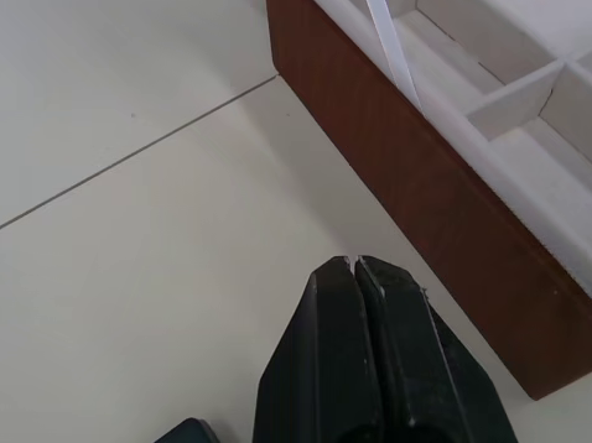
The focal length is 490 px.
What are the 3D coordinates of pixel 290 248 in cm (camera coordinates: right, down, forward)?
(-0.2, 0.9, 17.5)

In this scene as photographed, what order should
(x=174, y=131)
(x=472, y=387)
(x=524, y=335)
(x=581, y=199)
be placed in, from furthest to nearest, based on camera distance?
(x=174, y=131), (x=581, y=199), (x=524, y=335), (x=472, y=387)

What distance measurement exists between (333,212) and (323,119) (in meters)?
0.04

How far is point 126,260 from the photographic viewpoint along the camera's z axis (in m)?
0.18

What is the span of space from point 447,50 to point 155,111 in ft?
0.42

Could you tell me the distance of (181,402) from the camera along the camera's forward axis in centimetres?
15.0

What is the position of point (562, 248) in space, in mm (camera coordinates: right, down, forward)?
(61, 6, 109)

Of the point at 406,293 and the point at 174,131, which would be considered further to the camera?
the point at 174,131

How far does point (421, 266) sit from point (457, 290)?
1.6 centimetres

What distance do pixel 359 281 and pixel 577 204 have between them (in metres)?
0.12

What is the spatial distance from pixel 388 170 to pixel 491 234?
4.6cm

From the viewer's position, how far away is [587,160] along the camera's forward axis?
17.8 centimetres

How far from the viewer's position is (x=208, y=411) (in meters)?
0.15

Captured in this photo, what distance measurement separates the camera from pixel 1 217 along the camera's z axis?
0.635 ft

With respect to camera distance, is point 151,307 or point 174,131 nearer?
point 151,307

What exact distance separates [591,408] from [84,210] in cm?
18.6

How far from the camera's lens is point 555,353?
0.404 ft

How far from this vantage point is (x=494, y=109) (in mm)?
171

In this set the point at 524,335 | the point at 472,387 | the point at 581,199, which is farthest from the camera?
the point at 581,199

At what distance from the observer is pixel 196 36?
237 millimetres

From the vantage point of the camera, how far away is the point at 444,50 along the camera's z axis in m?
0.21

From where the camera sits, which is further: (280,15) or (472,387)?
(280,15)

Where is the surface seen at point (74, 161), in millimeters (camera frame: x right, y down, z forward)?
(-92, -25, 205)
